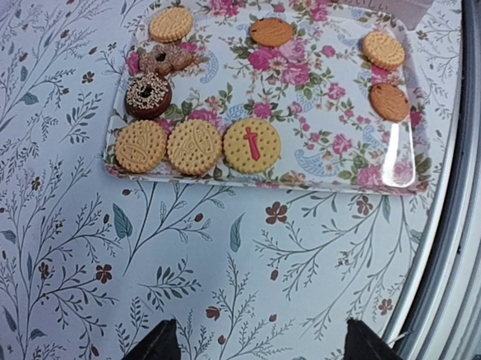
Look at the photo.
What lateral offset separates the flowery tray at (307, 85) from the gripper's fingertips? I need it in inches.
right by 1.7
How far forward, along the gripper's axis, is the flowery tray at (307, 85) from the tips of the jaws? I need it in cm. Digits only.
20.4
